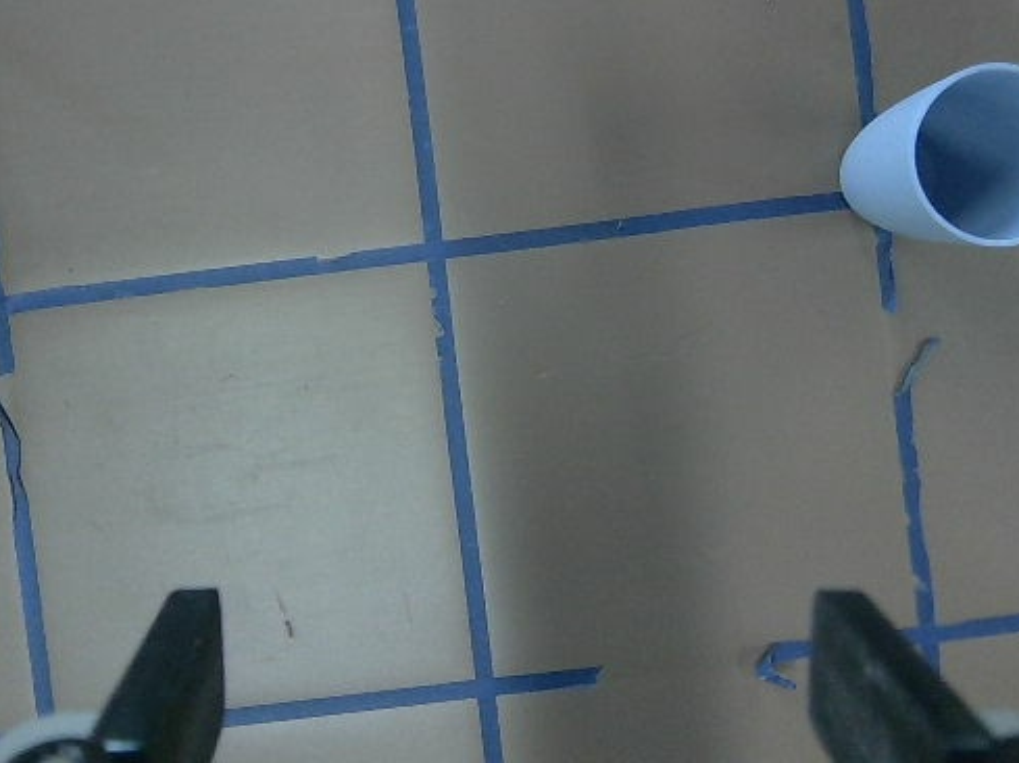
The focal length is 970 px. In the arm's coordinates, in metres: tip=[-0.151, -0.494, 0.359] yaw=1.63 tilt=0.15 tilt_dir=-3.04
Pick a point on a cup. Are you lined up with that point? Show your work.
Cup: pixel (978, 159)
Spot straight below the gripper: (468, 399)
Error right in the image ≈ 0.258 m
Error up in the image ≈ 0.121 m
Image right, in the arm's axes = (cos(yaw), sin(yaw)) = (cos(1.63), sin(1.63)) = (-0.059, 0.998)
Image up, in the arm's axes = (-sin(yaw), cos(yaw)) = (-0.998, -0.059)
Move = error right × image right + error up × image up = 0.258 × (-0.059, 0.998) + 0.121 × (-0.998, -0.059) = (-0.136, 0.250) m
New position = tip + move = (-0.151, -0.494) + (-0.136, 0.250) = (-0.287, -0.244) m
Distance to move = √((-0.136)² + 0.250²) = 0.285 m
Lined up (within 0.02 m)? 0.285 ≥ 0.02, so no
